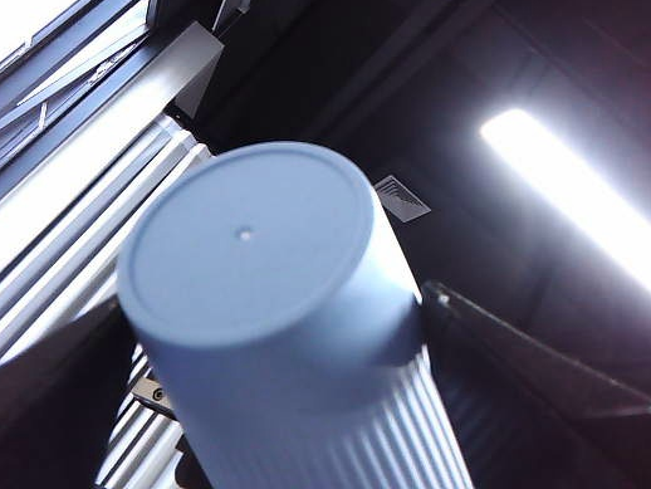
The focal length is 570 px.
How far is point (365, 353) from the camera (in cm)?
10.5
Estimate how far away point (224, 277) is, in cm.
10.8
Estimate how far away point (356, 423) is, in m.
0.108
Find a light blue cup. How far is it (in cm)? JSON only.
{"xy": [268, 293], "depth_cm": 10.2}
